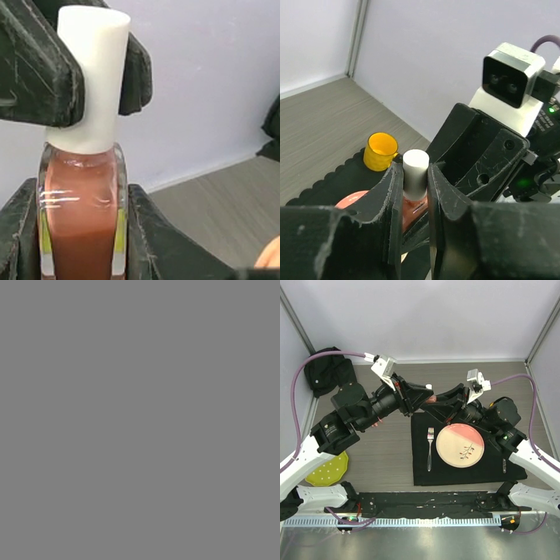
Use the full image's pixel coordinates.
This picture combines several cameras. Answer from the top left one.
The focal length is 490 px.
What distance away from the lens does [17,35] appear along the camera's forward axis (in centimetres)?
10.1

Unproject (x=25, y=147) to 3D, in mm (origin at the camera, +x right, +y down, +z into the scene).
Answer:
(-191, 12, 798)

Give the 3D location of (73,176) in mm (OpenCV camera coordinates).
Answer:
(-15, 8, 108)

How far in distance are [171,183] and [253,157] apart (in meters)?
0.152

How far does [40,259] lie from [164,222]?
29 millimetres

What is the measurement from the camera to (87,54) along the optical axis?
0.332ft

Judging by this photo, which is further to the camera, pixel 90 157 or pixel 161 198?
pixel 161 198

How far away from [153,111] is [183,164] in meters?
0.132

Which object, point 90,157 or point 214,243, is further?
point 214,243

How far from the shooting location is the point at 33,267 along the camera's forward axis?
0.300 ft

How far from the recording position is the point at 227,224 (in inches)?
28.86

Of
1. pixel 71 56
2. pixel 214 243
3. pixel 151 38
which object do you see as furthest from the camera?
pixel 151 38

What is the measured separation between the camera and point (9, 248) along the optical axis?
3.49 inches

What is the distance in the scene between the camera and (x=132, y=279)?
10.4cm

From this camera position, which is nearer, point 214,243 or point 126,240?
point 126,240

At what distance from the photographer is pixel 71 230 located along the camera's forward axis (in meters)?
0.105

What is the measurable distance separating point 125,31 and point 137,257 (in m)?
0.046

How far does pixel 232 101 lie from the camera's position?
88.2 centimetres

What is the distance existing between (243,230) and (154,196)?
164 millimetres

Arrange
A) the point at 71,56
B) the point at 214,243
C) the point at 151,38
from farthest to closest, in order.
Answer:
the point at 151,38
the point at 214,243
the point at 71,56

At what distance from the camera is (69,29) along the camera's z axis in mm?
100

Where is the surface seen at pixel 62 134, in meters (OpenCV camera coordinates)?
(-0.017, -0.001, 0.108)

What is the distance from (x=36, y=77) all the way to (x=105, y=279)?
0.049 metres
